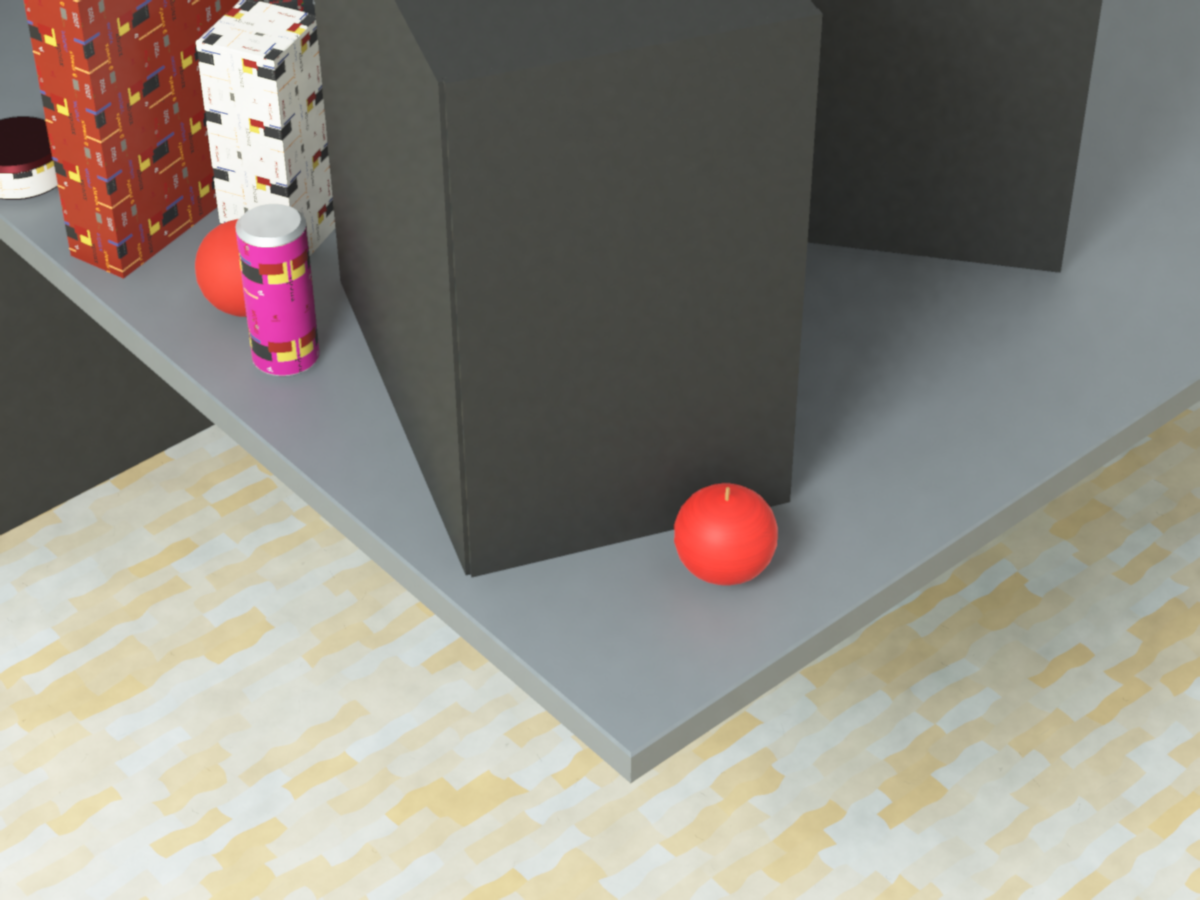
[INFO] the box at (267, 114) z-depth: 1.90 m
[INFO] pixel (119, 848) z-depth: 2.35 m
[INFO] the can at (278, 289) z-depth: 1.83 m
